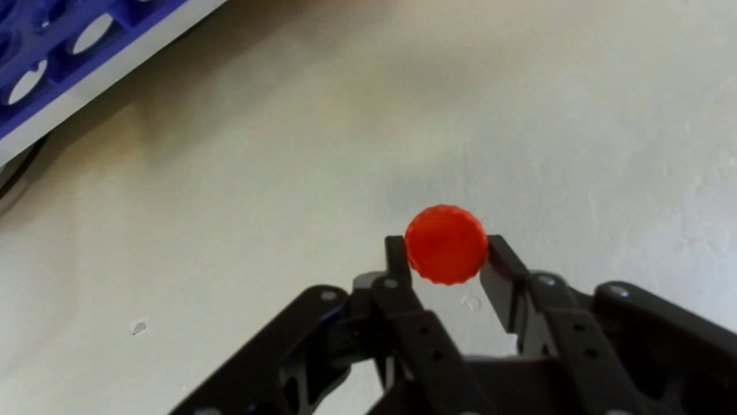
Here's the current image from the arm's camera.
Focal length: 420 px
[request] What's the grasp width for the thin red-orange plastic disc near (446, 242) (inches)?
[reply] I'd put it at 1.2 in.
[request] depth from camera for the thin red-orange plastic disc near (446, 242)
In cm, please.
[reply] Estimated at 15.5 cm.
